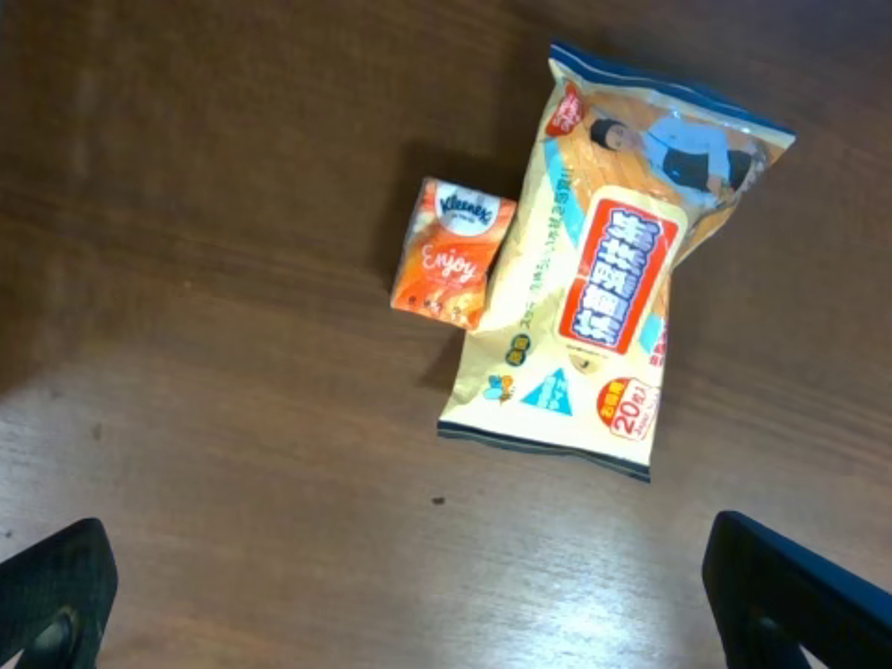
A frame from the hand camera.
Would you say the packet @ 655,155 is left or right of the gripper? Right
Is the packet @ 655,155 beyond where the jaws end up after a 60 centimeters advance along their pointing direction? Nope
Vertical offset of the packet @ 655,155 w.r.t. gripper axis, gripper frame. Up by 2.0 centimeters
